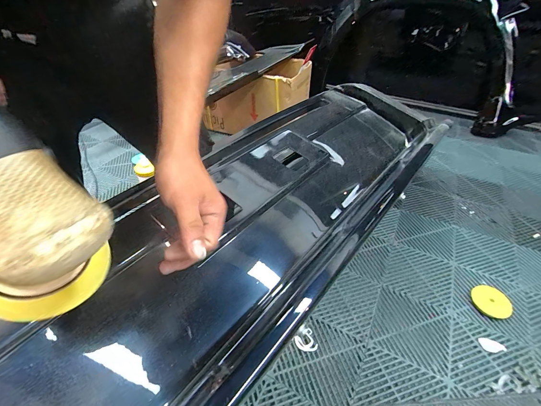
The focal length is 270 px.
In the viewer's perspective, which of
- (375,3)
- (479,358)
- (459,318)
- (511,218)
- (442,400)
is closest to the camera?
(442,400)

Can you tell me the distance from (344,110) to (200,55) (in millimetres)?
606

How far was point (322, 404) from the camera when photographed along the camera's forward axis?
64.1 cm

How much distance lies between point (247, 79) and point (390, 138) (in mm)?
978

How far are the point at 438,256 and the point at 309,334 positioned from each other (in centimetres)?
57.1

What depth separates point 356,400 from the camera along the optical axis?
645mm

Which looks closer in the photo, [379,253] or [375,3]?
[379,253]

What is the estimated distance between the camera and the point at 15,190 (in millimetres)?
158

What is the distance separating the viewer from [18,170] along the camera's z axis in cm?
16.5

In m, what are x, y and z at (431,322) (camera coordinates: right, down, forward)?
(0.466, 0.344, 0.790)

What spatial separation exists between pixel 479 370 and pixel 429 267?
31.5cm

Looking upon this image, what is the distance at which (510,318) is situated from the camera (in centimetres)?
77.2

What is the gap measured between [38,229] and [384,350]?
0.82 meters

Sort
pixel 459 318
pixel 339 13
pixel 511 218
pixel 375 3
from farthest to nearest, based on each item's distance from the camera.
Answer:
pixel 339 13
pixel 375 3
pixel 511 218
pixel 459 318

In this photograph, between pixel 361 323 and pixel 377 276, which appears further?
pixel 377 276

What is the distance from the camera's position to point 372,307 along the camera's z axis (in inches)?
32.60

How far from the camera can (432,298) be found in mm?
829

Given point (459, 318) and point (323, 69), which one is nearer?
point (459, 318)

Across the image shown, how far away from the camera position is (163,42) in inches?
12.26

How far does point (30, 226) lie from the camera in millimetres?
151

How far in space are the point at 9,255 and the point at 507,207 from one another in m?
1.57

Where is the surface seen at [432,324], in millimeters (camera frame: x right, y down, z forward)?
(465, 350, 784)

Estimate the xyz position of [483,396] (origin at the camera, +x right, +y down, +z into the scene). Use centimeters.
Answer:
(50.5, 45.9, 64.9)
